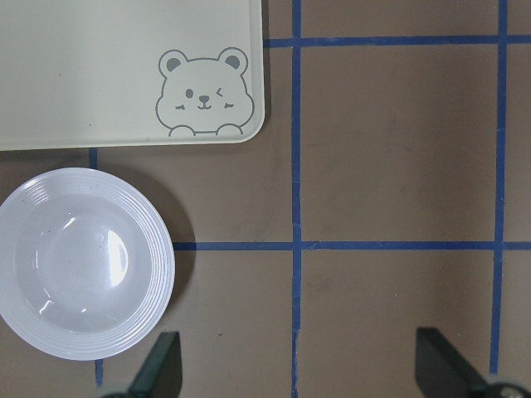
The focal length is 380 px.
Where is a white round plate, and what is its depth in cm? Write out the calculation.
Location: (87, 260)
Endpoints: (87, 169), (87, 359)
Size in the image = 359 - 169 = 190 px
Actual size: about 22.2 cm
Depth = focal length * actual size / size in the image = 380 * 22.2 / 190 = 44.4 cm
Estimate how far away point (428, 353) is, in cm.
13.5
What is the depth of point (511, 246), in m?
0.452
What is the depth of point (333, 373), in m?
0.467
